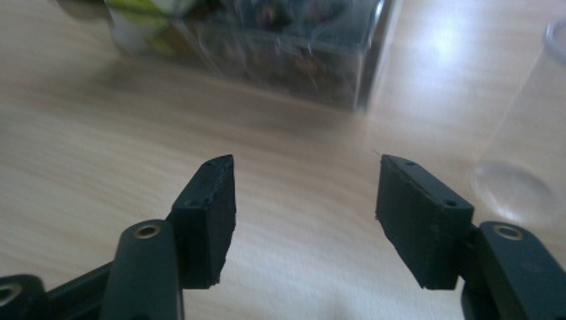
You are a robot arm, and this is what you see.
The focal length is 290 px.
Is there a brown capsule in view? no
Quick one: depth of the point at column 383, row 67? 10.9in
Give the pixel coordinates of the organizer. column 294, row 60
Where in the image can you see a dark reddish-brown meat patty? I don't see a dark reddish-brown meat patty.
